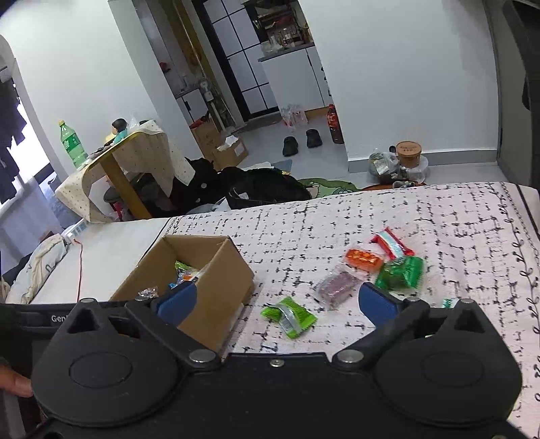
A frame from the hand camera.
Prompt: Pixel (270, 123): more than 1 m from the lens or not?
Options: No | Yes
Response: Yes

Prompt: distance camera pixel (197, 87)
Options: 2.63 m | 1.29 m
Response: 2.63 m

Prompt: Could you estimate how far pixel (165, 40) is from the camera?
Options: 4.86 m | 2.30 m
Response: 2.30 m

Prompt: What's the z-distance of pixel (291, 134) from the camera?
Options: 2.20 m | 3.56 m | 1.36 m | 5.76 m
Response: 2.20 m

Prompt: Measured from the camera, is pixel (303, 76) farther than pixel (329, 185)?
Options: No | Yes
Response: Yes

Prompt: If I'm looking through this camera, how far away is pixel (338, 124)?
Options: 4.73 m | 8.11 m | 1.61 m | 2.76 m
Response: 1.61 m

